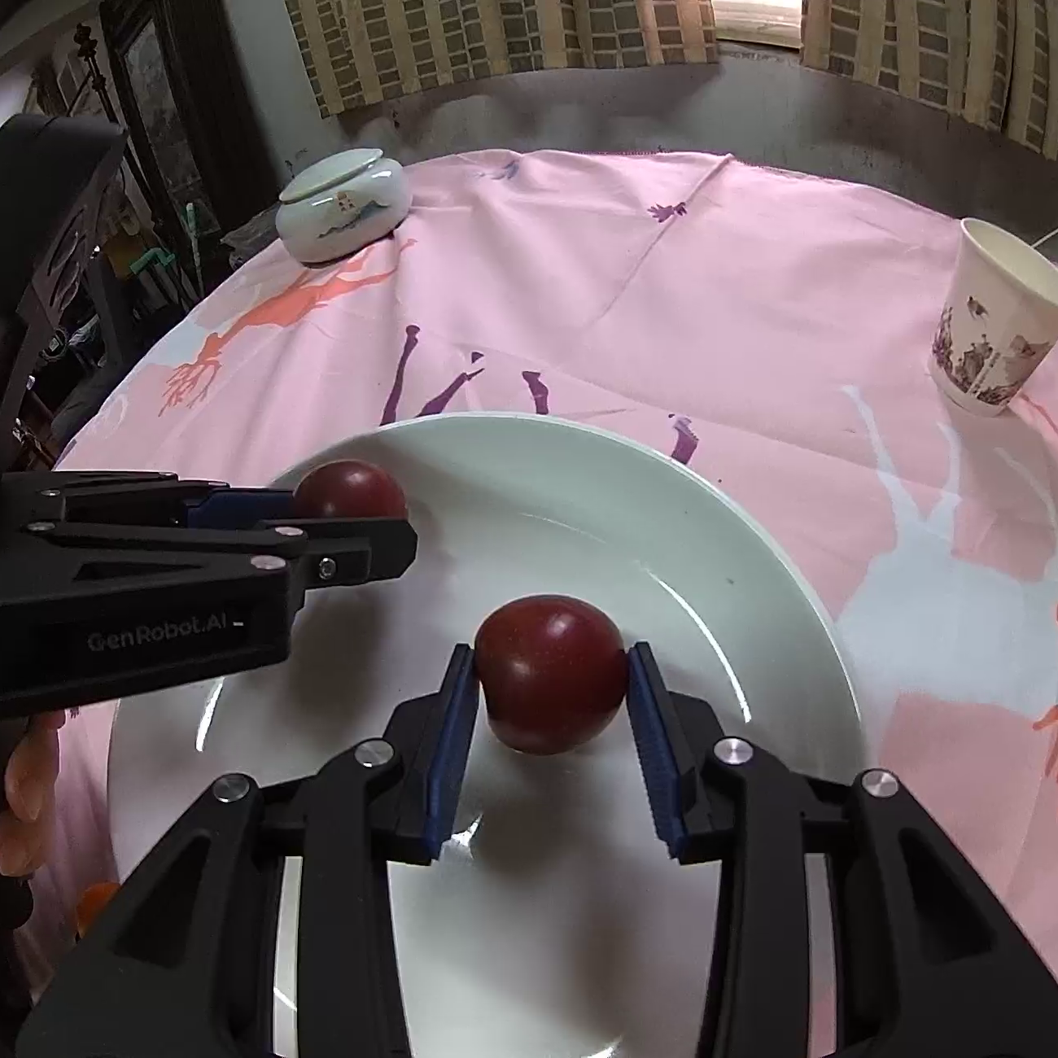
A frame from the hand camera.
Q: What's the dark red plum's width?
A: 1.4in
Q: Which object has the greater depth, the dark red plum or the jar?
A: The jar
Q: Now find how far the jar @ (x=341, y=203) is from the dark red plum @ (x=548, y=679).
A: 17.1in
